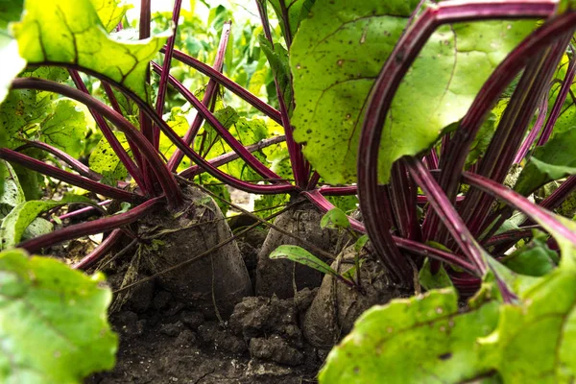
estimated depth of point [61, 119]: 21 inches
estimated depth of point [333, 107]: 14 inches
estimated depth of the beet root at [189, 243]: 17 inches
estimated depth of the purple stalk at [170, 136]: 16 inches
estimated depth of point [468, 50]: 13 inches
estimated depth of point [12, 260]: 11 inches
